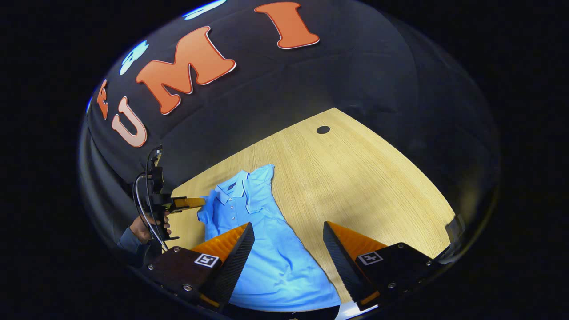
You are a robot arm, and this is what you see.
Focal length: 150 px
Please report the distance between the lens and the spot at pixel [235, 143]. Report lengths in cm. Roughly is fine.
60 centimeters
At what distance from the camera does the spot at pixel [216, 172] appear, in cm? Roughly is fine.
60 centimeters
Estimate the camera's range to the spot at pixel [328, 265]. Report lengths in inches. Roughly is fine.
8 inches
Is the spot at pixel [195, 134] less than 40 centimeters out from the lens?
nope
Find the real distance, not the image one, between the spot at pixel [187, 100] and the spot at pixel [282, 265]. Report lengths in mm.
640 millimeters
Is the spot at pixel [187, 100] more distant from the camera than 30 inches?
nope
